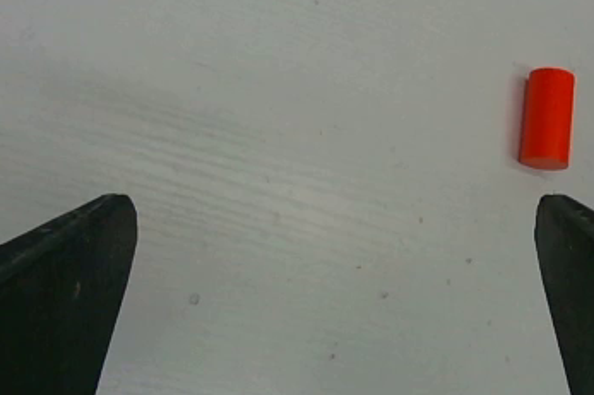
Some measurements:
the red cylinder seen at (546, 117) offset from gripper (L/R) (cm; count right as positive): +10
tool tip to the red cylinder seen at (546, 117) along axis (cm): 15
